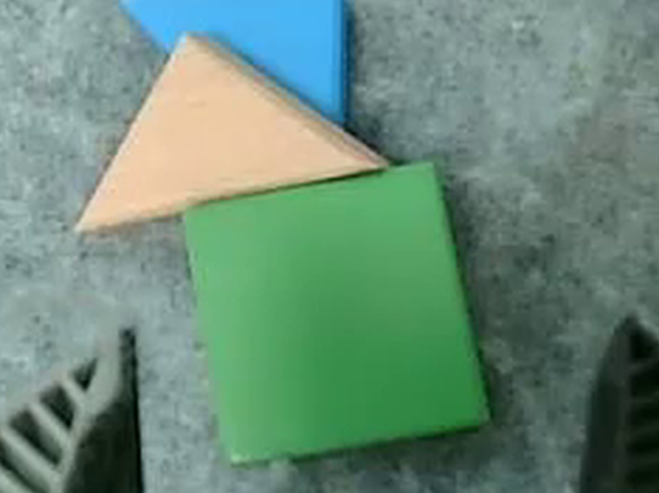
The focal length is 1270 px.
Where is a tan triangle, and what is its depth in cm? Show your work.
Location: (215, 133)
Endpoints: (196, 38), (231, 195)
Apparent size = √((231 - 196)² + (195 - 38)²) = 161 px
True size ≈ 2.1 cm
Depth = focal length × true size / apparent size = 1270 × 2.1 / 161 = 16.6 cm
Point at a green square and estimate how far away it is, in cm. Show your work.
Location: (328, 294)
Endpoints: (309, 184), (358, 447)
Apparent size = √((358 - 309)² + (447 - 184)²) = 268 px
True size ≈ 3.2 cm
Depth = focal length × true size / apparent size = 1270 × 3.2 / 268 = 15.2 cm
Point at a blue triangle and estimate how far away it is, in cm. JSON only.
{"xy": [285, 29], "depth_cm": 17.0}
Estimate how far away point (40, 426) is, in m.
0.106
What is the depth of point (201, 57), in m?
0.162
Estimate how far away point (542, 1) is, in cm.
17.1
